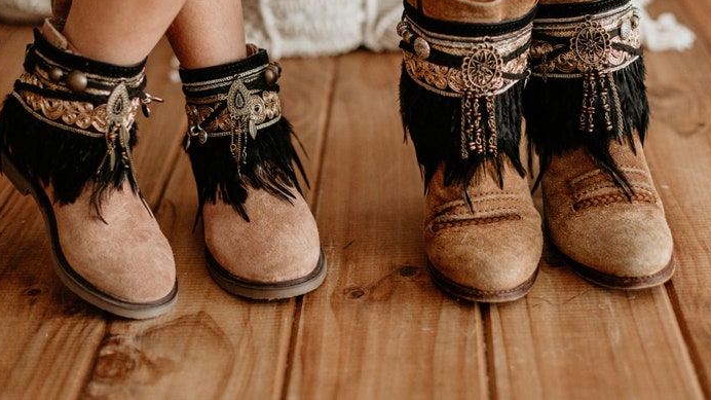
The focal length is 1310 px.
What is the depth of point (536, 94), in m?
1.167
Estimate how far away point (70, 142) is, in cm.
107.0
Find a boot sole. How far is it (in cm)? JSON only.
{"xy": [62, 261], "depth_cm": 109.5}
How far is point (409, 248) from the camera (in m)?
1.177
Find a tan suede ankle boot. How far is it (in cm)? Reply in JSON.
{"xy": [469, 129], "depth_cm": 110.3}
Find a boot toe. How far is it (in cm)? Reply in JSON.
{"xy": [620, 248], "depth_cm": 109.0}
